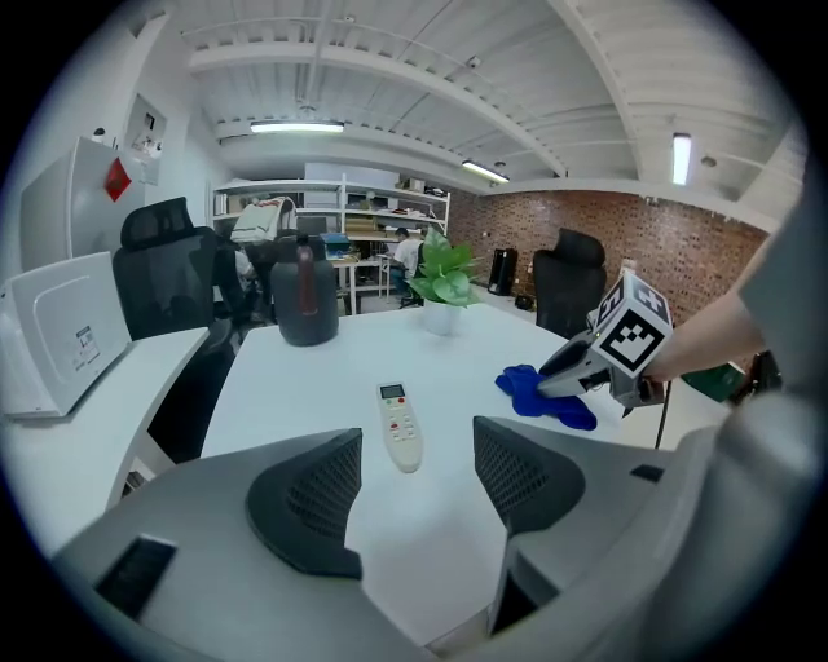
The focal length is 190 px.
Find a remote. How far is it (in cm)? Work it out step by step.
Position in the image: (399, 426)
Opposite edges: (383, 432), (418, 425)
Span in the image = √((418 - 383)² + (432 - 425)²) = 36 px
Actual span ≈ 4.2 cm
Distance = focal length · actual span / span in the image = 190 · 4.2 / 36 = 22.2 cm
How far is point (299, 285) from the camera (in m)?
0.29
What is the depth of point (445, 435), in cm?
22.3
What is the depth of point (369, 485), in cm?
15.9
